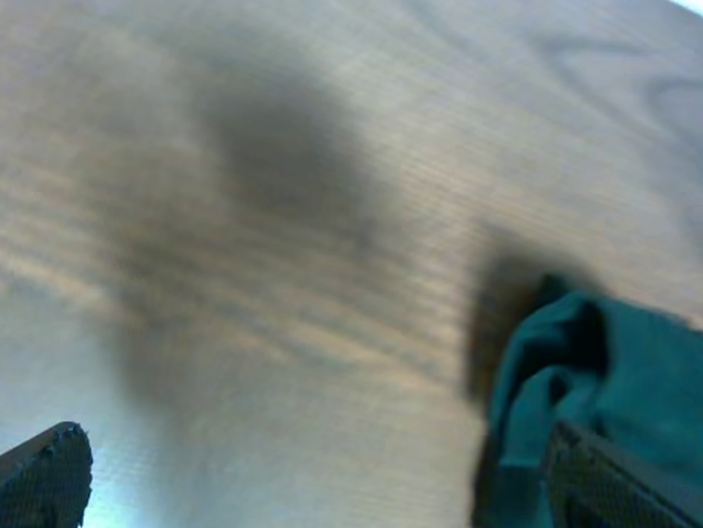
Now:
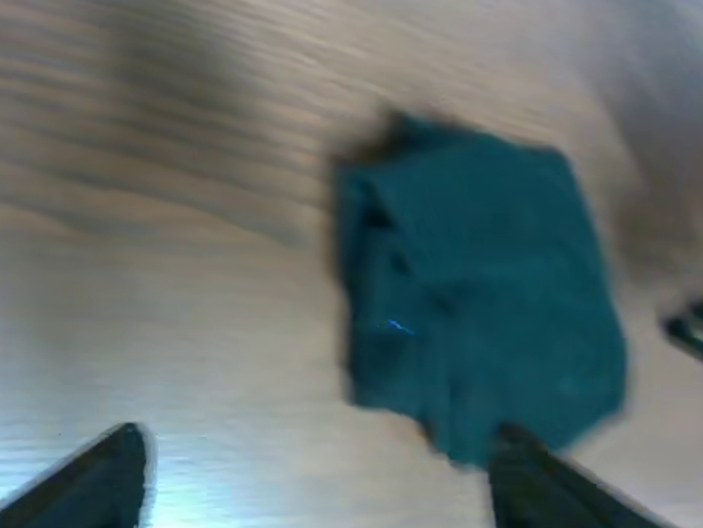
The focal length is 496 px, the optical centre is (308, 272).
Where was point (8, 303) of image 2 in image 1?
[248, 421]
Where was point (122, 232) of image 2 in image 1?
[341, 373]
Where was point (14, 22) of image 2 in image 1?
[290, 196]
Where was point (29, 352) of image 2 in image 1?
[256, 466]
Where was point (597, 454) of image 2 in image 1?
out of view
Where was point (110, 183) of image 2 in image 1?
[338, 331]
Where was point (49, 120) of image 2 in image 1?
[301, 274]
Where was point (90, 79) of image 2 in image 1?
[335, 245]
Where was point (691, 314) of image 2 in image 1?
out of view
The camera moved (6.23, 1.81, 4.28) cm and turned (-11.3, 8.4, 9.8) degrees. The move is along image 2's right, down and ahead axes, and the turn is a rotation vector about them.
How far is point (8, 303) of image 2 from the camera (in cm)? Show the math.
Match in image 1: (248, 421)
Lens distortion: small
Corrected for the turn = (248, 421) rotated by (11.3, -8.4, -9.8) degrees = (194, 336)
Disparity in x = 194 - 8 = 186 px
Pixels from centre = 194 - 308 = -114 px
Depth = (focal length * move right - pixels from centre * move ahead) / disparity = (496 * 6.23 - (-114) * 4.28) / 186 = (3090.08 - (-487.92)) / 186 = 3578 / 186 = 19.2 cm
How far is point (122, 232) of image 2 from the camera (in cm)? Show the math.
Match in image 1: (341, 373)
Lens distortion: small
Corrected for the turn = (341, 373) rotated by (11.3, -8.4, -9.8) degrees = (276, 273)
Disparity in x = 276 - 122 = 154 px
Pixels from centre = 276 - 308 = -32 px
Depth = (focal length * move right - pixels from centre * move ahead) / disparity = (496 * 6.23 - (-32) * 4.28) / 154 = (3090.08 - (-136.96)) / 154 = 3227.04 / 154 = 21.0 cm
